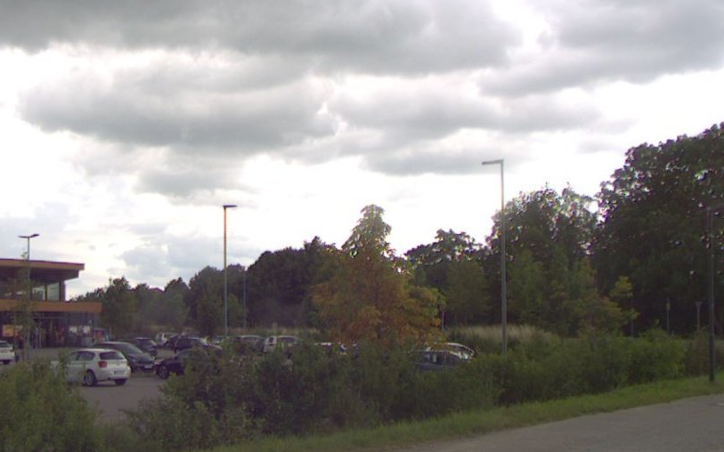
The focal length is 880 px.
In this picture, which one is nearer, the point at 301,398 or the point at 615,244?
the point at 301,398

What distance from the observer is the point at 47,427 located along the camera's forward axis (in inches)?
461

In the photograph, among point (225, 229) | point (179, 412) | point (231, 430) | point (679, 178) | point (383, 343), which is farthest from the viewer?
point (679, 178)

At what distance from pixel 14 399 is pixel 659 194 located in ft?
249

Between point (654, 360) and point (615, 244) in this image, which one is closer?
point (654, 360)

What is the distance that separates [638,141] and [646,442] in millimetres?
72572

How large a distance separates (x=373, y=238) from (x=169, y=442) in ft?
31.0

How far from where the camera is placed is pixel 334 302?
20744 millimetres

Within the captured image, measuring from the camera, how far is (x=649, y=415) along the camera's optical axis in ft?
50.0

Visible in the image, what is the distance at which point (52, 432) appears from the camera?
11883mm

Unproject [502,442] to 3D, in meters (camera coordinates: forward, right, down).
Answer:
(11.90, 1.73, 2.69)

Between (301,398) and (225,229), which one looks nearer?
(301,398)

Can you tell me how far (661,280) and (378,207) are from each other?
209ft

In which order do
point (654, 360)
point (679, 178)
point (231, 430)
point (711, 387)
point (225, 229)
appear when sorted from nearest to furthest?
point (231, 430) → point (711, 387) → point (654, 360) → point (225, 229) → point (679, 178)

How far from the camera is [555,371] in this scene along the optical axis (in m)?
23.0

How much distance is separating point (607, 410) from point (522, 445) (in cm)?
495

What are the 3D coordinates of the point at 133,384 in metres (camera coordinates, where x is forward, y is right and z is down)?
(33.29, -8.86, 5.93)

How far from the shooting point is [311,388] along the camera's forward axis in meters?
15.8

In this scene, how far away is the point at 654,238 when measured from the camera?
7712 cm

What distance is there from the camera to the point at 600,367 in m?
25.6

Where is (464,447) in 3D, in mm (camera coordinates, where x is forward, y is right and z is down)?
(11386, 1219, 2650)

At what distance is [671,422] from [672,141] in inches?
2744

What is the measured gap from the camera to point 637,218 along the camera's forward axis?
252 ft
